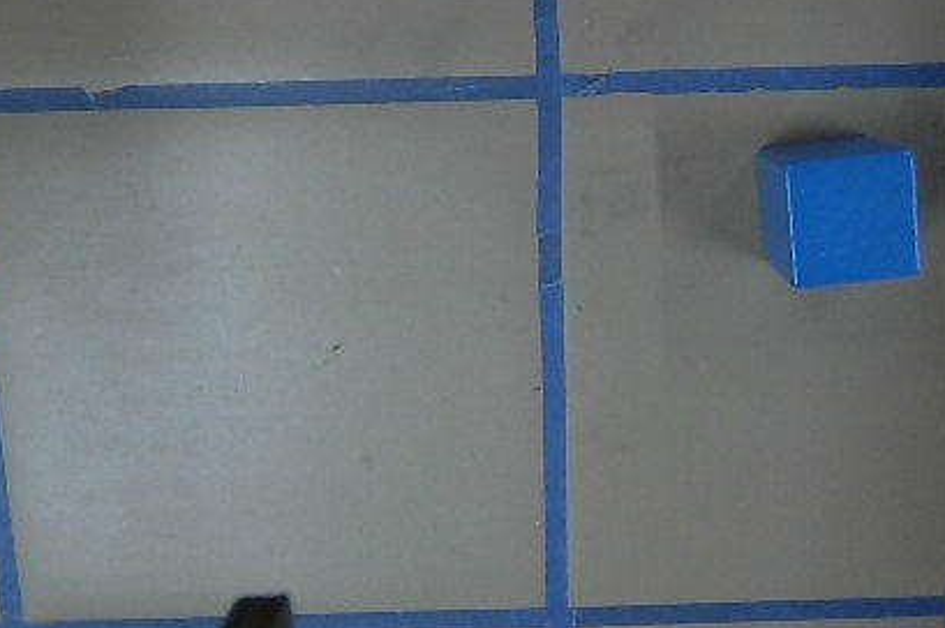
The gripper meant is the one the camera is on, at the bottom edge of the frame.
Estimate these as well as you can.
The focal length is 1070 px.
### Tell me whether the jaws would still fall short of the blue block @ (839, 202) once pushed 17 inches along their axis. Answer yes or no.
no

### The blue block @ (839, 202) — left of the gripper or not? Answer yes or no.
no

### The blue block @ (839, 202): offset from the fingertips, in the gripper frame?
right: 4.0 inches / up: 1.6 inches / forward: 9.7 inches

